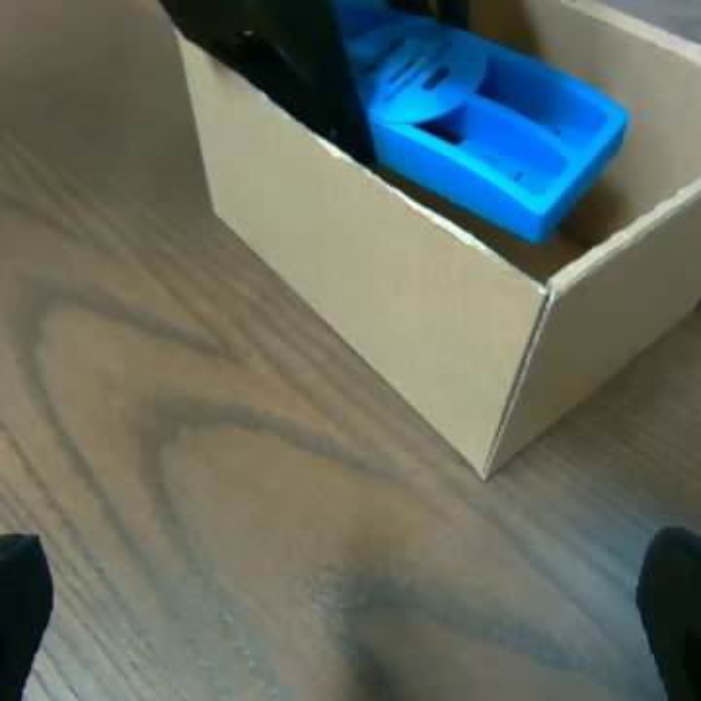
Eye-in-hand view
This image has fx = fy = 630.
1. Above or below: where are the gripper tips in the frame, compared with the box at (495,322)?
Below
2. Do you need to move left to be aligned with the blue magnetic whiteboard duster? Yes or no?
No
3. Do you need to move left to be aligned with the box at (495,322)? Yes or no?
No
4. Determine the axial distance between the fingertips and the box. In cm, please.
About 9.3 centimeters
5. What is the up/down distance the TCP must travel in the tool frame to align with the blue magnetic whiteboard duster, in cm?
5.1 centimeters up
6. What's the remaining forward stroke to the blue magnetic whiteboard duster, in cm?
About 14.6 centimeters
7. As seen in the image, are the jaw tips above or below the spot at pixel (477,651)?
Above
